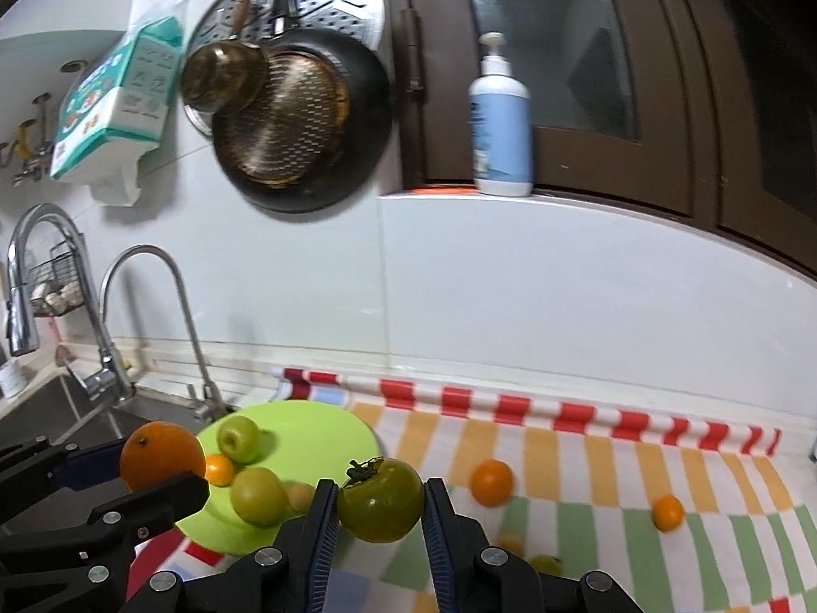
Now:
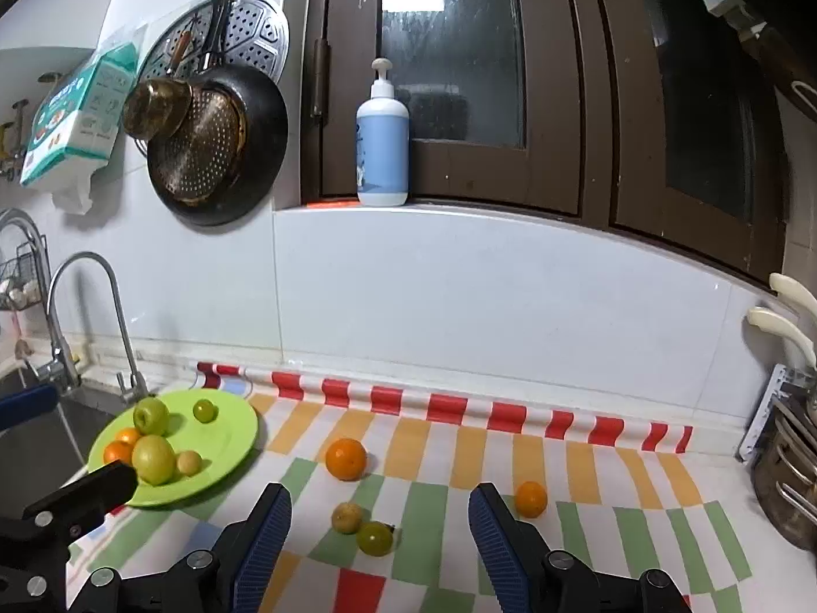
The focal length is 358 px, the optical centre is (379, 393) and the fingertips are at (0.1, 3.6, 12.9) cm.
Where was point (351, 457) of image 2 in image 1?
[501, 482]
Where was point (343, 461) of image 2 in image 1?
[493, 486]
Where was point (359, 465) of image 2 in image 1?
[508, 489]
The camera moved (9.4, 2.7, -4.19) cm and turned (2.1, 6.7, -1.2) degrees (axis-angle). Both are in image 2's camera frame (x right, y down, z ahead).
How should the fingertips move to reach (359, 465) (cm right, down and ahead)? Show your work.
Match in image 1: (508, 489)
Lens distortion: too large to triangulate
Depth ≈ 33.6 cm
Right of the camera = (x - centre x) × depth / focal length = (359 - 379) × 33.6 / 358 = -1.9 cm
Down from the camera = (y - centre y) × depth / focal length = (465 - 393) × 33.6 / 358 = 6.8 cm
From the fingertips = (right, down, depth) - fingertips = (-1.9, 6.8, 33.6) - (0.1, 3.6, 12.9) = (-2.0, 3.2, 20.7) cm
Would closing now pinch that exact spot? no
